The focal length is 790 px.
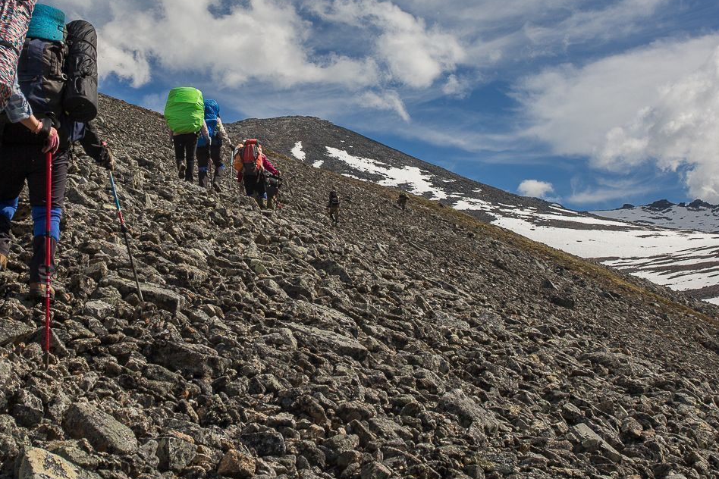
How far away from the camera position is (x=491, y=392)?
30.8 ft

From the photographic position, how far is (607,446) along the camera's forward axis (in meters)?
8.70

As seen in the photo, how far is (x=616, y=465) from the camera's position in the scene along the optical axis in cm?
833

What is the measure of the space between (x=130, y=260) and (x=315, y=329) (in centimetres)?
216

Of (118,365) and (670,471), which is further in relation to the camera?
(670,471)

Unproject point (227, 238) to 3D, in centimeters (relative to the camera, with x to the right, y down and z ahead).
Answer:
(-198, -3, 1173)

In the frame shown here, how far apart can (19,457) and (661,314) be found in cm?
3020

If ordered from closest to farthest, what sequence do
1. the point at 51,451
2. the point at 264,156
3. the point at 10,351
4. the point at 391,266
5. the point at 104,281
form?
1. the point at 51,451
2. the point at 10,351
3. the point at 104,281
4. the point at 391,266
5. the point at 264,156

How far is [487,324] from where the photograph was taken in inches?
509

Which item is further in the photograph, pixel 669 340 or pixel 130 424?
pixel 669 340

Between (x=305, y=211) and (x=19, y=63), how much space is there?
1633cm

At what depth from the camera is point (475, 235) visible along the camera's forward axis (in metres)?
43.1

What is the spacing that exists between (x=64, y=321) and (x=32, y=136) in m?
1.62

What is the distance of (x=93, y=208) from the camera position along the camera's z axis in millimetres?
10248

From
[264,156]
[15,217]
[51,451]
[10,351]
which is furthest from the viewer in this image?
[264,156]

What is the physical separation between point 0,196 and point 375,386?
156 inches

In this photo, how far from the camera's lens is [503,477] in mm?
7099

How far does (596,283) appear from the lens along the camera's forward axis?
1403 inches

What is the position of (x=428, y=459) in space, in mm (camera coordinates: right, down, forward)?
(560, 1825, 6922)

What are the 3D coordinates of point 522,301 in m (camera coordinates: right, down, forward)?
(3.89, 1.44, 19.74)

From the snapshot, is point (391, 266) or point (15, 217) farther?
point (391, 266)

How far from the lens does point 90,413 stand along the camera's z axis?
5285 millimetres

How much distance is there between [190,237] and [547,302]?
13758 millimetres
